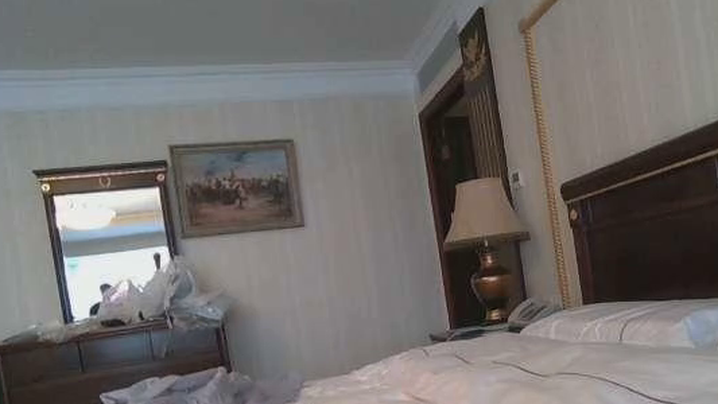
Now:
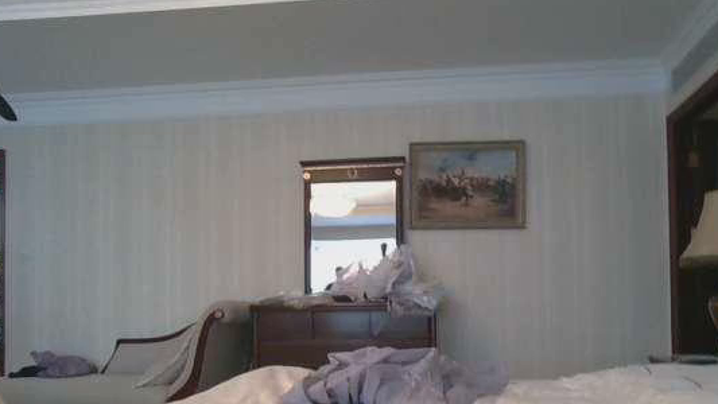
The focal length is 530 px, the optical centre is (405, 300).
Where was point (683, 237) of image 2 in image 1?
[445, 223]
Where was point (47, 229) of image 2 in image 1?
out of view
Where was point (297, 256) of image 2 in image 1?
[46, 281]
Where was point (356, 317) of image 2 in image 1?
[133, 340]
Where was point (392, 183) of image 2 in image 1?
[155, 190]
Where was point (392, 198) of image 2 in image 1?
[157, 206]
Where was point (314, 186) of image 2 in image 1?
[58, 198]
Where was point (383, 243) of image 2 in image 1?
[155, 253]
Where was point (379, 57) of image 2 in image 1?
[119, 51]
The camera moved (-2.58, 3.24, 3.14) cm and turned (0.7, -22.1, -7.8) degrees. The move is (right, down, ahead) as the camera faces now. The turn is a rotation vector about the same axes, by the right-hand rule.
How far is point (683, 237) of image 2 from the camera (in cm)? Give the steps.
Match in image 1: (445, 223)
Lens distortion: small
Corrected for the turn = (445, 223) rotated by (-0.7, 22.1, 7.8) degrees = (679, 243)
Parallax in y = 243 - 237 = 6 px, too small to triangulate
Depth by eye ≈ 340.0 cm
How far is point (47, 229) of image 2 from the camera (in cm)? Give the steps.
Match in image 1: out of view, so can't triangulate
Depth by eye ≈ 394.1 cm
